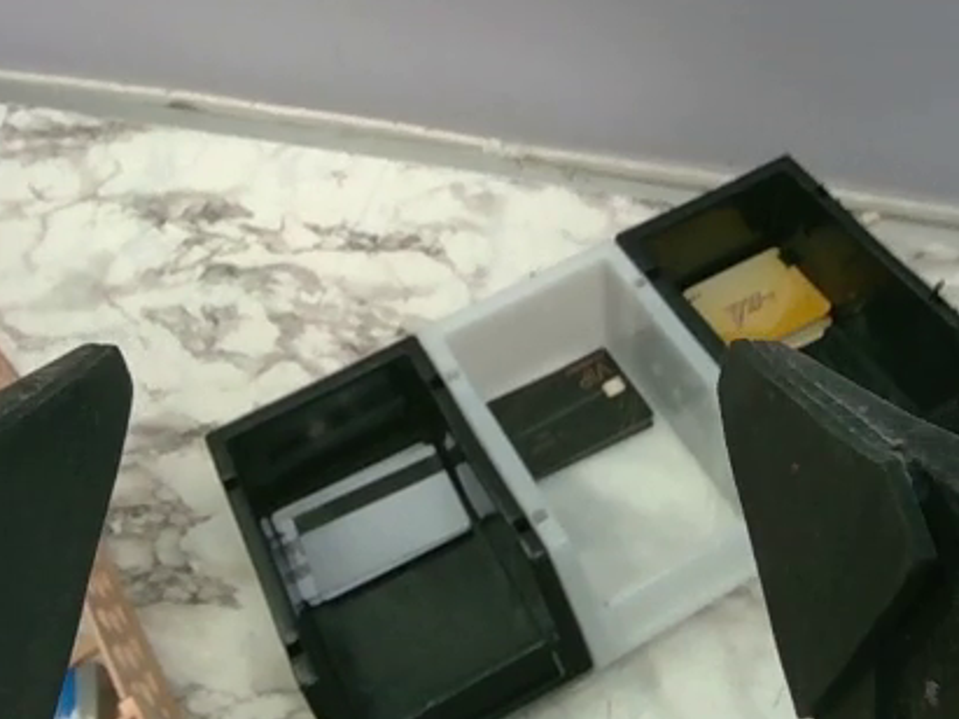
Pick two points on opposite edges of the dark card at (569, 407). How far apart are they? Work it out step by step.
Actual size: about 5.3 cm
Endpoints: (553, 373), (592, 455)
Size in pixels = sqrt((592 - 553)^2 + (455 - 373)^2) = 91 px
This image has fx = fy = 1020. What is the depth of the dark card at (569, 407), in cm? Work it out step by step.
Depth = focal length * actual size / size in pixels = 1020 * 5.3 / 91 = 59.4 cm
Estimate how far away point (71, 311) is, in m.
0.67
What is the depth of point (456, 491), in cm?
54.7
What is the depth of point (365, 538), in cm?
53.4
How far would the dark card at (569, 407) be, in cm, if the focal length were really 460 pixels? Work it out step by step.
Depth = focal length * actual size / size in pixels = 460 * 5.3 / 91 = 26.8 cm
